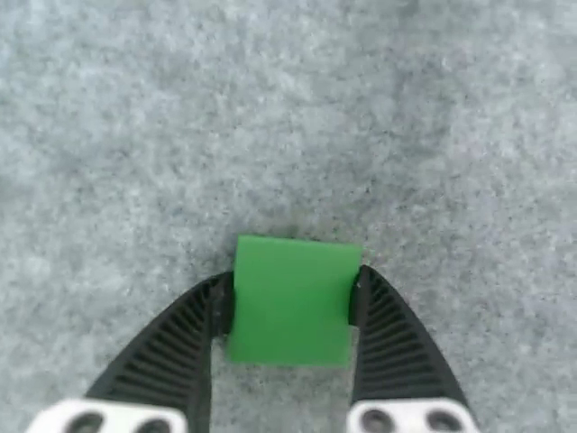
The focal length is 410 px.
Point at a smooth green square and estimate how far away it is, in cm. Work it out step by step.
Position in the image: (293, 284)
Edge pixels: (288, 364), (299, 239)
Apparent span = √((299 − 288)² + (364 − 239)²) = 125 px
Actual span ≈ 3.5 cm
Distance from the camera = focal length × actual span ÷ apparent span = 410 × 3.5 ÷ 125 = 11.5 cm
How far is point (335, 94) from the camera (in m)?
0.12
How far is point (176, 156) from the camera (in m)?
0.12
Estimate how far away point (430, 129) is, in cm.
13.0
